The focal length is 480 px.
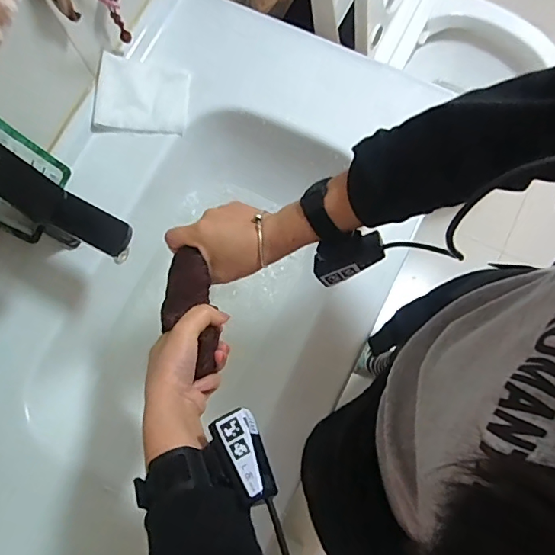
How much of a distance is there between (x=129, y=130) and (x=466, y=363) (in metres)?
0.533

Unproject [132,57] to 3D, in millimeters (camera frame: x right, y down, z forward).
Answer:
(-199, -301, 660)

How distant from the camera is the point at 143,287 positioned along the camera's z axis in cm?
71.1

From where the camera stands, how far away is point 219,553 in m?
0.332

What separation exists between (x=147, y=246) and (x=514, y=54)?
3.541 ft

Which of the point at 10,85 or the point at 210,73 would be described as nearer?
the point at 10,85

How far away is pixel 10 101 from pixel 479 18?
3.547ft

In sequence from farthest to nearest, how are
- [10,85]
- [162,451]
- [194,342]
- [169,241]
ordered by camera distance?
[10,85]
[169,241]
[194,342]
[162,451]

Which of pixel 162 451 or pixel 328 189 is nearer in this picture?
pixel 162 451

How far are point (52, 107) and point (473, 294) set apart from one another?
588 millimetres

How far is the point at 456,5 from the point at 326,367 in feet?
3.357

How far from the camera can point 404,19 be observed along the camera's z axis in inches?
48.24

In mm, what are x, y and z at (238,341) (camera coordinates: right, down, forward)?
(-58, 94, 701)

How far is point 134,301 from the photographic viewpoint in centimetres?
70.2

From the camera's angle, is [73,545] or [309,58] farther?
[309,58]

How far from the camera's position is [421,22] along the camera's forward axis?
121.4 centimetres

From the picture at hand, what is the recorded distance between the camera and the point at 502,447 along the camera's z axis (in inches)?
8.61

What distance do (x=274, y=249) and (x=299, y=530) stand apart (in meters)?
0.325

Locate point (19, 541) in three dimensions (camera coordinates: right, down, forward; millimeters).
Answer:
(-290, 297, 528)

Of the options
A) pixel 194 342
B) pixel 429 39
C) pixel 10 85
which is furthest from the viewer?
pixel 429 39

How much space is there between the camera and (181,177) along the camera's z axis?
71.2 centimetres

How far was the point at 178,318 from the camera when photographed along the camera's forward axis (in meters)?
0.433

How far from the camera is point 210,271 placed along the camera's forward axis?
48.1cm
